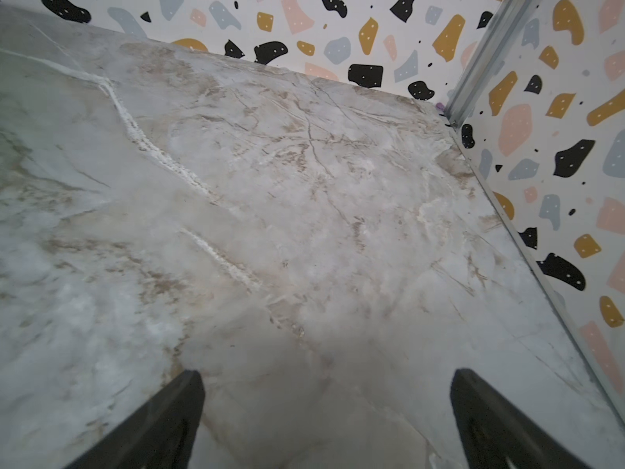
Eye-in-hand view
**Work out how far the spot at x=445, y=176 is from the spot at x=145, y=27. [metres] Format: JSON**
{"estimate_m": 0.433}

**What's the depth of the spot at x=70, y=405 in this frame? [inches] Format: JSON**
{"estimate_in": 5.0}

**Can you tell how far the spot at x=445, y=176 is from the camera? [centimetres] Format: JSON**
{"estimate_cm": 29.6}

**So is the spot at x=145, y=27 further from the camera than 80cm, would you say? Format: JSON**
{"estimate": false}

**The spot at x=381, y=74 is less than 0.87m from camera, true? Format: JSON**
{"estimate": true}

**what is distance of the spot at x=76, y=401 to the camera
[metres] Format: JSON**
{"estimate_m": 0.128}

